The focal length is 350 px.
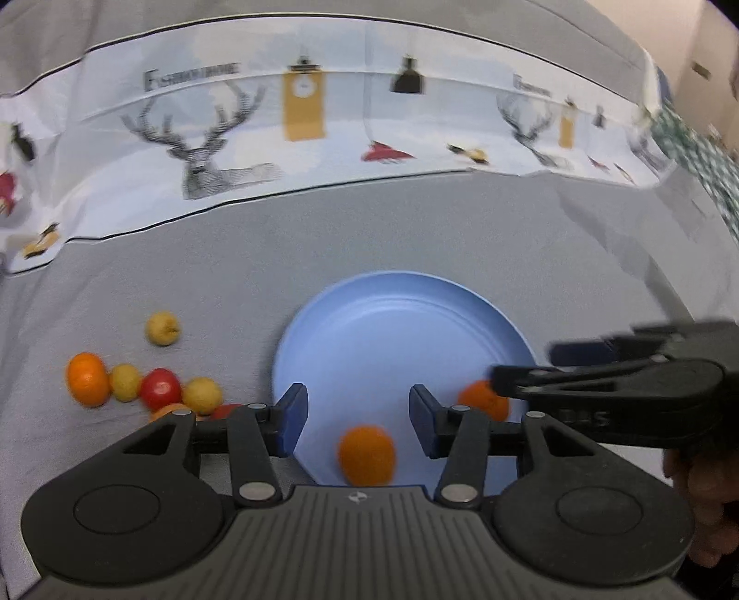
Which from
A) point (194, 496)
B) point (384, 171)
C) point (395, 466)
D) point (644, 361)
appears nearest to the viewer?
point (194, 496)

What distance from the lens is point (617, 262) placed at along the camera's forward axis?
0.408 meters

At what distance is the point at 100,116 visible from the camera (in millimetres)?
291

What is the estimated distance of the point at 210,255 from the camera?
0.986 ft

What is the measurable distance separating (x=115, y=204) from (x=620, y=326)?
62.5 centimetres

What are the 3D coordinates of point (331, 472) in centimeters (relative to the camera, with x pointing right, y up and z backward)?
(-1.8, -10.3, -19.8)

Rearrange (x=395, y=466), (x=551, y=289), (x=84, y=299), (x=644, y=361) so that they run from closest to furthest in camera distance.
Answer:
(x=644, y=361) → (x=395, y=466) → (x=84, y=299) → (x=551, y=289)

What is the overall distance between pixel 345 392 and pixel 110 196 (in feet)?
1.198

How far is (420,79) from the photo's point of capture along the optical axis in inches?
18.08

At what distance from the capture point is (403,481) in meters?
0.203

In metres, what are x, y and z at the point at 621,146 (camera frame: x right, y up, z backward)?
(0.803, 0.501, -0.739)

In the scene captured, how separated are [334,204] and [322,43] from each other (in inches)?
10.04

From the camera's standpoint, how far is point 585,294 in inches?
13.89

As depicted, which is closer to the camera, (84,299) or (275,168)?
(84,299)

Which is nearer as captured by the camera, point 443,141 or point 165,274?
point 165,274

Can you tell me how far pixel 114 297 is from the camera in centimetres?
25.0

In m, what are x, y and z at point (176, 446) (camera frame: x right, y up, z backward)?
(-0.045, -0.034, -0.070)

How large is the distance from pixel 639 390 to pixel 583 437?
49 millimetres

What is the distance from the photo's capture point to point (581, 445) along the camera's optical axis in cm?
6.8

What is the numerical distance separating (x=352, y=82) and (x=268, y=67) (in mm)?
128

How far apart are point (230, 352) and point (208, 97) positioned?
13.85 inches

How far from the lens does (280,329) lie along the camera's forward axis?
0.876 feet

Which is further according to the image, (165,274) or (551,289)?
(551,289)
